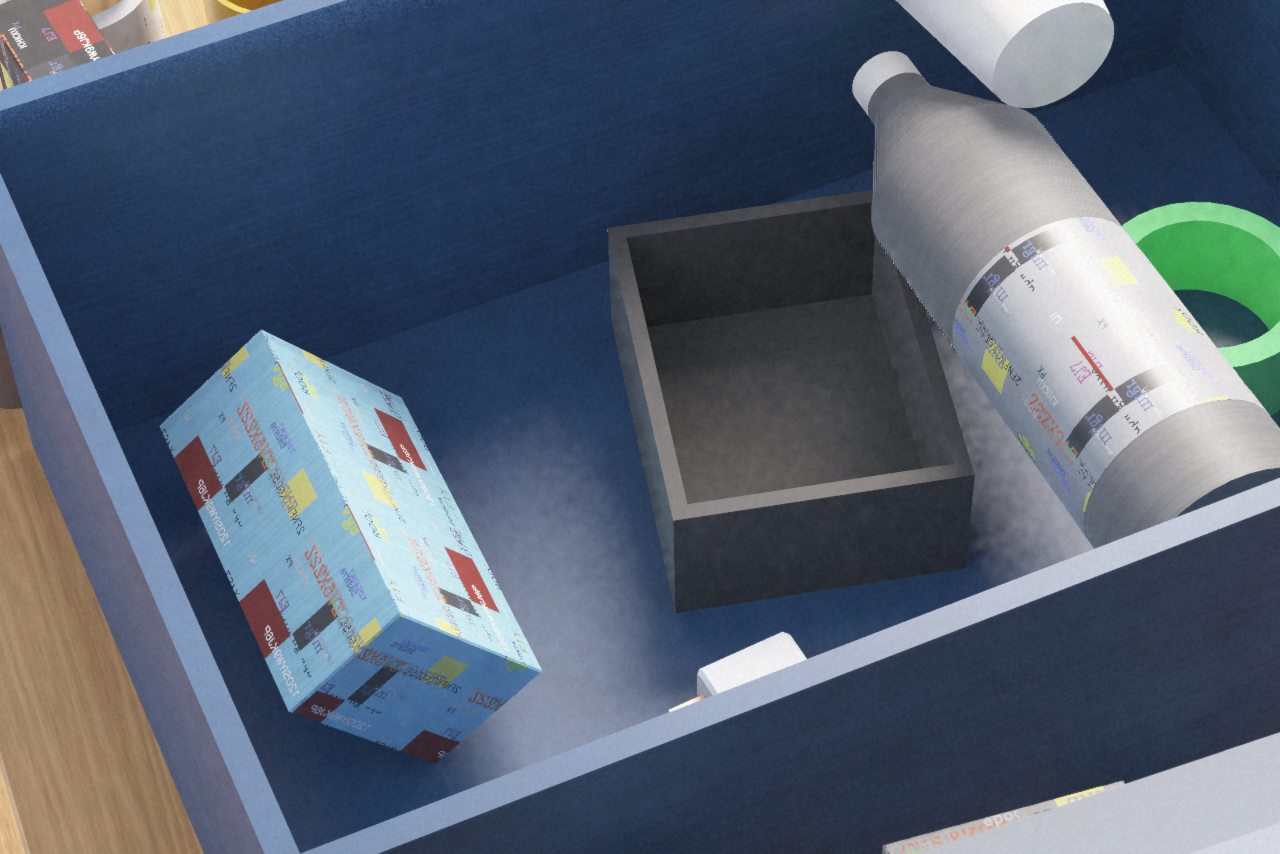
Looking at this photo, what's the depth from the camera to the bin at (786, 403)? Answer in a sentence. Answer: The distance from the camera to the bin at (786, 403) is 5.0 ft.
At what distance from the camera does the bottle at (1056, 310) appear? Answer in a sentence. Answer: In this image, the depth of the bottle at (1056, 310) is roughly 4.4 ft.
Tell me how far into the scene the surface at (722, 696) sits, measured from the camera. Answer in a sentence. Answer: Relative to the camera, the surface at (722, 696) sits at a depth of 3.8 ft.
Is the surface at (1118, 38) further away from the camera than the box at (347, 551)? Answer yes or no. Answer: yes
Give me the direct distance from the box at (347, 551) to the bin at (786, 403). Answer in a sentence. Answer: The segment joining the box at (347, 551) and the bin at (786, 403) has a length of 0.9 ft.
